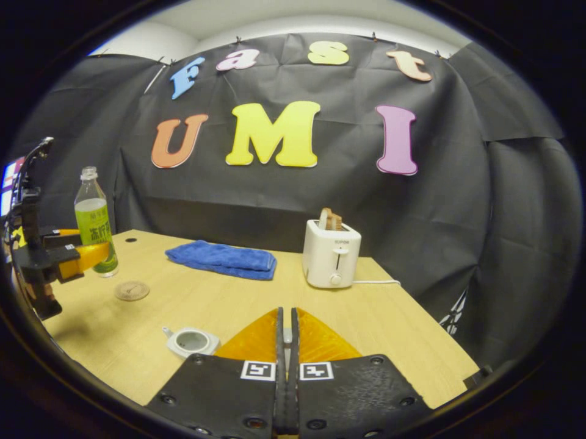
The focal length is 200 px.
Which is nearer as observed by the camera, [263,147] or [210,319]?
[210,319]

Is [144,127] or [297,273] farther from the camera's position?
[144,127]

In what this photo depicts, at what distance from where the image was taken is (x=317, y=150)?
2.095 ft

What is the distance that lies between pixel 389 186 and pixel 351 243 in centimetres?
31.9

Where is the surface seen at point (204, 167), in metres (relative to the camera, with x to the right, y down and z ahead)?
(-0.351, -0.239, 0.697)

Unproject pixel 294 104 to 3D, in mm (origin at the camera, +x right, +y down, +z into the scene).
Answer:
(8, -498, 621)

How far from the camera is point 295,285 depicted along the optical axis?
48.9 centimetres

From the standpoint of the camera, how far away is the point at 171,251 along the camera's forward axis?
521mm

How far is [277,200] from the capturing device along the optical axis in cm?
68.3

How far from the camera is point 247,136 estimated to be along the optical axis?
0.67 meters

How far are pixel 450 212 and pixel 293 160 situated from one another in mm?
645

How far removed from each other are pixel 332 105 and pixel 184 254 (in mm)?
789

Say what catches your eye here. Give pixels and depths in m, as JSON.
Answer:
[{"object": "open teapot", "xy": [191, 341], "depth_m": 0.187}]

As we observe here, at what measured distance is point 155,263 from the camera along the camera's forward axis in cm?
47.4

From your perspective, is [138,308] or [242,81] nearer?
[138,308]

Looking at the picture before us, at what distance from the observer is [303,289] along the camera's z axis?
47.2 cm

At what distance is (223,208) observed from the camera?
0.71 m

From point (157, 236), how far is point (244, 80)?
0.89 metres
